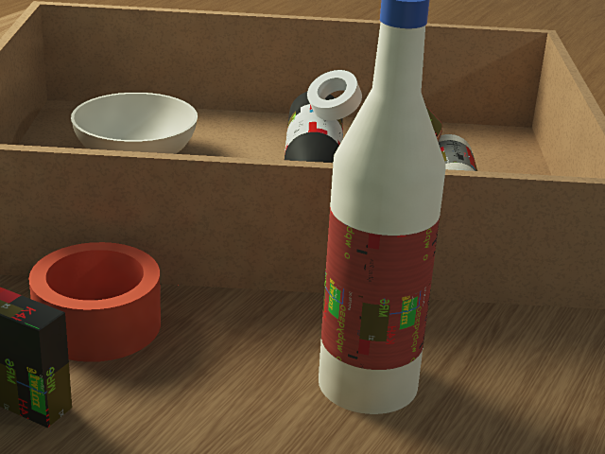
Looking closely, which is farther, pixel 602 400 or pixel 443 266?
pixel 443 266

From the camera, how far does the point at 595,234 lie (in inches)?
34.11

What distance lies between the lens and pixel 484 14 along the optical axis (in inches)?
160.44

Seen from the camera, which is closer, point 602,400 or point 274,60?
point 602,400

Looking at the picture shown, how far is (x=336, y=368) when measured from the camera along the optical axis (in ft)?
2.48

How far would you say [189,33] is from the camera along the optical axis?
47.19 inches

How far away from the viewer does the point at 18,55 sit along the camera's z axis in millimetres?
1112

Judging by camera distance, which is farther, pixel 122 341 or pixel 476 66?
pixel 476 66

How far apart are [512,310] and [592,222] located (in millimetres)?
101

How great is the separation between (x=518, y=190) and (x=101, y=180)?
1.121ft

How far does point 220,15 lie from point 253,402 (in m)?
0.56

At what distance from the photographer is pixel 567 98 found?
1.07m

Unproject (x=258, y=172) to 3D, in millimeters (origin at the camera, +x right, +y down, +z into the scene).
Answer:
(-36, -44, 848)

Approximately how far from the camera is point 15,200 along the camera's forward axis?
0.87 metres

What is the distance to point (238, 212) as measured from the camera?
2.843ft

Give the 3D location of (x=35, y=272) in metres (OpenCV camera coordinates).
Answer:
(-0.210, 0.036, 0.818)

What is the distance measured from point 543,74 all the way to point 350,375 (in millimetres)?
583

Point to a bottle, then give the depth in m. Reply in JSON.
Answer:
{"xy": [383, 229], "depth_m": 0.687}
